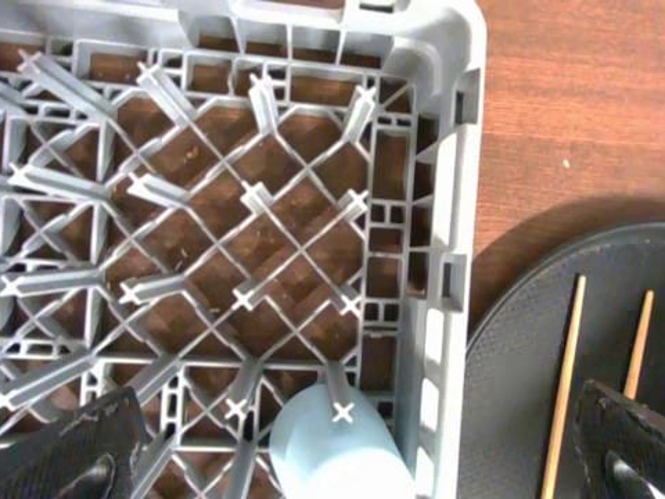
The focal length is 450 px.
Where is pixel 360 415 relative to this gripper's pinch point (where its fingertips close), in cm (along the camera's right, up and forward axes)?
(1.1, -6.0, 15.9)

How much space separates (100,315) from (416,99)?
0.254 metres

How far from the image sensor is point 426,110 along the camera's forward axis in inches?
11.58

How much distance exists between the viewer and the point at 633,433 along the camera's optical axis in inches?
2.87

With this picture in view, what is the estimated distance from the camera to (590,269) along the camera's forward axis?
0.327 m

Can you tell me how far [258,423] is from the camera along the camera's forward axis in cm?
30.4

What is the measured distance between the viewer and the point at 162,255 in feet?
1.013

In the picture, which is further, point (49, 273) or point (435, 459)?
point (49, 273)

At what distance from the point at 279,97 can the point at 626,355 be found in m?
0.321

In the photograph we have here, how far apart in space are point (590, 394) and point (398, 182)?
0.787 feet

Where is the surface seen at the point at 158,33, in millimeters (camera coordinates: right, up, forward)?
(-105, 131, 279)

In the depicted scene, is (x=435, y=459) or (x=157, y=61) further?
(x=157, y=61)

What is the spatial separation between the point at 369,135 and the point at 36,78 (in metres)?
0.192

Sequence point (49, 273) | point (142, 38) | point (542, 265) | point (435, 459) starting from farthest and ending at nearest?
1. point (542, 265)
2. point (142, 38)
3. point (49, 273)
4. point (435, 459)

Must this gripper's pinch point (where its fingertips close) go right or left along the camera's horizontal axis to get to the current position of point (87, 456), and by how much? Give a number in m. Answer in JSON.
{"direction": "left", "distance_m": 0.048}

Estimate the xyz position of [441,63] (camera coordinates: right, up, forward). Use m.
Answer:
(0.064, 0.109, 0.258)

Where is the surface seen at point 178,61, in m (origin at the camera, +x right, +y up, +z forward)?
(-0.101, 0.124, 0.303)

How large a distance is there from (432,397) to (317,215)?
5.60 inches

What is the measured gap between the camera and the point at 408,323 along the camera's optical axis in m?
0.288

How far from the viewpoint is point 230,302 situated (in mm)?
310

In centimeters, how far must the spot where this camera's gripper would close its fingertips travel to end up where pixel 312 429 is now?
16.6

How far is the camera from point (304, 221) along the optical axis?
12.37 inches

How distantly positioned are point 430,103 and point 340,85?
6.7 cm

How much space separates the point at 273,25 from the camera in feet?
0.870

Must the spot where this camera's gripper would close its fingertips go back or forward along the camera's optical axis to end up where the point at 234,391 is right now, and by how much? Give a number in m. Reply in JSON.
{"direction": "forward", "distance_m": 0.143}

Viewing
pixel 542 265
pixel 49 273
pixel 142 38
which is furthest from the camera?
pixel 542 265
